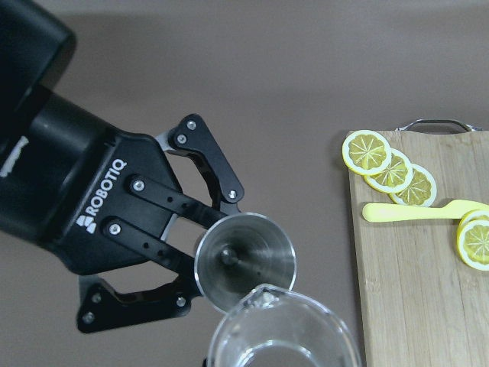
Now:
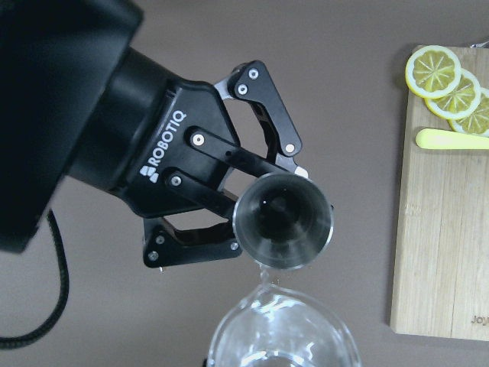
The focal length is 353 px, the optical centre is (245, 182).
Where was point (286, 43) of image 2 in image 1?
[232, 134]
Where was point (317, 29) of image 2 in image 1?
[259, 121]
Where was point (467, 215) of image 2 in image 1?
[425, 285]
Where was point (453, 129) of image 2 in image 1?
[395, 202]
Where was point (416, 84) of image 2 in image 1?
[353, 163]
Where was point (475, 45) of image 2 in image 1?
[399, 128]
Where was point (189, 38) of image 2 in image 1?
[139, 133]
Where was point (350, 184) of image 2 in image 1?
[307, 264]
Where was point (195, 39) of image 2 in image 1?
[145, 133]
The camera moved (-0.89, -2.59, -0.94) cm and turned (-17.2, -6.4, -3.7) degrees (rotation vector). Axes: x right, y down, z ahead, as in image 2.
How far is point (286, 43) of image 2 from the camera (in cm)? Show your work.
In image 1: (232, 134)
Lens distortion: small
Without the rotation = (232, 134) rotated by (17.2, 6.4, 3.7) degrees = (280, 18)
Parallax in y = 18 - 43 = -25 px
Pixels from centre = 18 - 182 = -164 px
Depth = (focal length · move down - pixels from centre · move ahead) / parallax = (353 · (-2.59) - (-164) · (-0.94)) / (-25) = (-914.27 - 154.16) / (-25) = -1068.43 / (-25) = 42.7 cm
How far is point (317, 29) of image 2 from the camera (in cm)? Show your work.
In image 1: (259, 121)
Lens distortion: small
Without the rotation = (259, 121) rotated by (17.2, 6.4, 3.7) degrees = (311, 3)
Parallax in y = 3 - 29 = -26 px
Pixels from centre = 3 - 182 = -179 px
Depth = (focal length · move down - pixels from centre · move ahead) / parallax = (353 · (-2.59) - (-179) · (-0.94)) / (-26) = (-914.27 - 168.26) / (-26) = -1082.53 / (-26) = 41.6 cm
